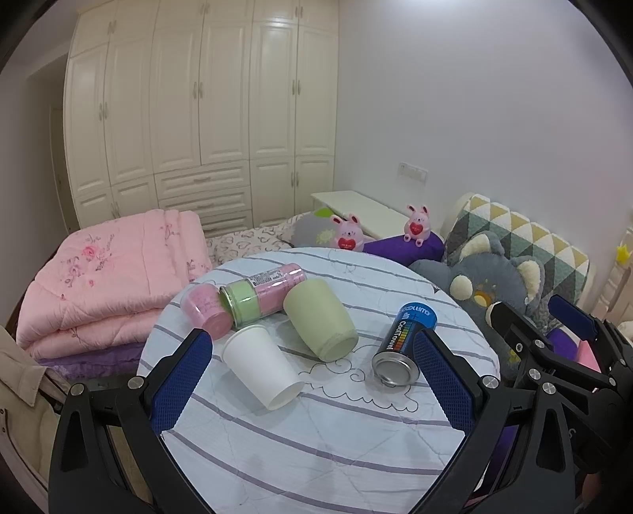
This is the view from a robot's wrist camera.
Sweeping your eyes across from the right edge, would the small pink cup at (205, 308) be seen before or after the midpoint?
after
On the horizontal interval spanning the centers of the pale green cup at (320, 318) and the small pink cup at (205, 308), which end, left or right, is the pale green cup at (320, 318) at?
right
